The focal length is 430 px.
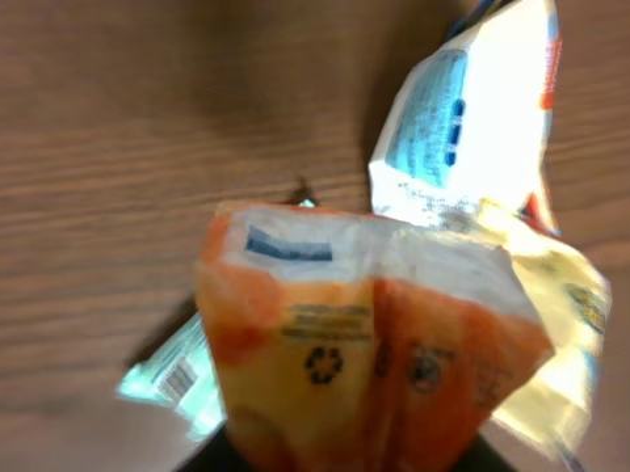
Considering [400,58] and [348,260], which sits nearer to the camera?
[348,260]

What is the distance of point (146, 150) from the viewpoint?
0.708 feet

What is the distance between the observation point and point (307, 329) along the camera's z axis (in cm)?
6.4

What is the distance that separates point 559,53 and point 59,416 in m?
0.34

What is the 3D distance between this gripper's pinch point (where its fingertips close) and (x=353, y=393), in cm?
3.5

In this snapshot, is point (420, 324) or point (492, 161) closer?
point (420, 324)

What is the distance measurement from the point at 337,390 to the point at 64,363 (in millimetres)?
203

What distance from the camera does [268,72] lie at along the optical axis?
224 mm

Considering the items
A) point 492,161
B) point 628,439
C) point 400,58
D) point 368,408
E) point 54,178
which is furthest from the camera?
point 628,439

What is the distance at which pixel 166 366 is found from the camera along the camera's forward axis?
207 mm

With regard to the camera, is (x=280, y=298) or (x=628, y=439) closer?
(x=280, y=298)

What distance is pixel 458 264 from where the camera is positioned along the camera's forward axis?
0.261 feet

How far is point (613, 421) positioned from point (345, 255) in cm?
30.2

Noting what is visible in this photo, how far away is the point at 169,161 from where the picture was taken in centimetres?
21.8

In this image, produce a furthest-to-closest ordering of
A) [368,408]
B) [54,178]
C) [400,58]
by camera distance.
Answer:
[400,58], [54,178], [368,408]

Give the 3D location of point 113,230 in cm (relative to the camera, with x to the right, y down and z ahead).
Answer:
(-10.0, -0.3, 21.5)

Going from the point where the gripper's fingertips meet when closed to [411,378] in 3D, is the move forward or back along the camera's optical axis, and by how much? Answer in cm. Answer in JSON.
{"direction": "back", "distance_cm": 3.2}

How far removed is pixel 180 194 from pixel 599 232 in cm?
25.5

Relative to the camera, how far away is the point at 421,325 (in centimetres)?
6.6

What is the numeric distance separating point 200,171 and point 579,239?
9.16 inches

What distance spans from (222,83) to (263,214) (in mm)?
160

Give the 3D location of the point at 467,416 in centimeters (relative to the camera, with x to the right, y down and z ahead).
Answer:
(2.3, 2.7, 6.2)

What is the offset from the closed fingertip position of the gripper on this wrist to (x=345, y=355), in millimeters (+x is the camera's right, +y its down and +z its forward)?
(1, -16, -32)

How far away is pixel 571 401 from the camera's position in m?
0.16

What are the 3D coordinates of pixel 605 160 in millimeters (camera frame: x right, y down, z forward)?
(186, -48, 262)

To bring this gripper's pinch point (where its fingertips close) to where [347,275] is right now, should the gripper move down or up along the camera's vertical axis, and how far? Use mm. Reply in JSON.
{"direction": "up", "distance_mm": 27}

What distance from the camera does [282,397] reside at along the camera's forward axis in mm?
62
